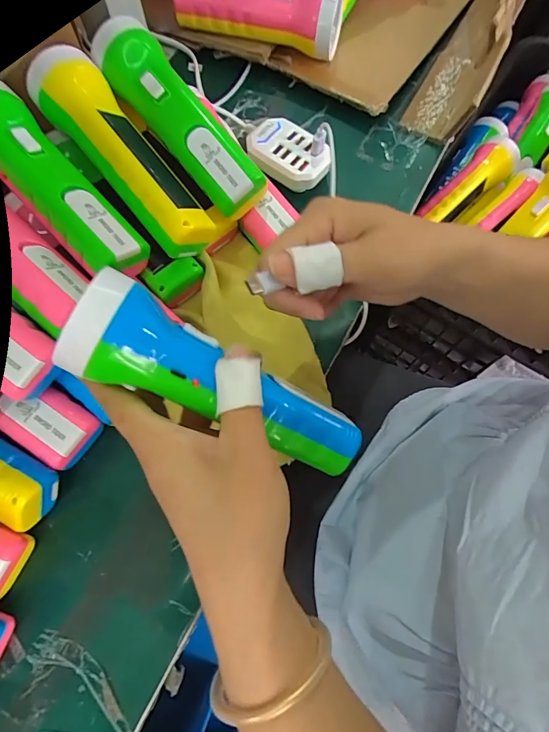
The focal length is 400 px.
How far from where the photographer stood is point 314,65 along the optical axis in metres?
0.40

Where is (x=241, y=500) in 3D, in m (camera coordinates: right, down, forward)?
(-0.014, 0.058, 0.173)

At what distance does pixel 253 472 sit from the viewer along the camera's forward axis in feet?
0.59

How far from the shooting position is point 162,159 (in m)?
0.30

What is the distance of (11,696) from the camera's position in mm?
239

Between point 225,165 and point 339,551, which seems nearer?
point 225,165

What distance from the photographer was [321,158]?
0.35 metres

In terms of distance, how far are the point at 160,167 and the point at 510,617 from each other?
35.9 centimetres

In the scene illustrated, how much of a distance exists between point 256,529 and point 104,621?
15.8 centimetres

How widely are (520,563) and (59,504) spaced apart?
0.941 feet

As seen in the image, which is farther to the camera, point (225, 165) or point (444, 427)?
point (444, 427)

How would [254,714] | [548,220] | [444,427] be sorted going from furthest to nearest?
[548,220], [444,427], [254,714]

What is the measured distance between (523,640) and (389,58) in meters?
0.59

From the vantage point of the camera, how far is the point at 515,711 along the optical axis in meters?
0.17

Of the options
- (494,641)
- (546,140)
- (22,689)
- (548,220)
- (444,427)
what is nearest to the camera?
(494,641)

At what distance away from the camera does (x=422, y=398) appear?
42.0 centimetres

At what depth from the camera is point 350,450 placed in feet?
0.74

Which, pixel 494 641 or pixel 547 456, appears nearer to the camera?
pixel 494 641

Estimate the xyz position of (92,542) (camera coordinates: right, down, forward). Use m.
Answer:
(-0.123, 0.118, 0.268)

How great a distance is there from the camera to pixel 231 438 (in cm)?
17.9

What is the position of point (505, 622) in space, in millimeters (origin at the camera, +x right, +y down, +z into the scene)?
(116, 130, 202)

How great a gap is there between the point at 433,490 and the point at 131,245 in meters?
0.33

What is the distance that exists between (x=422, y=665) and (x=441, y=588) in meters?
0.06
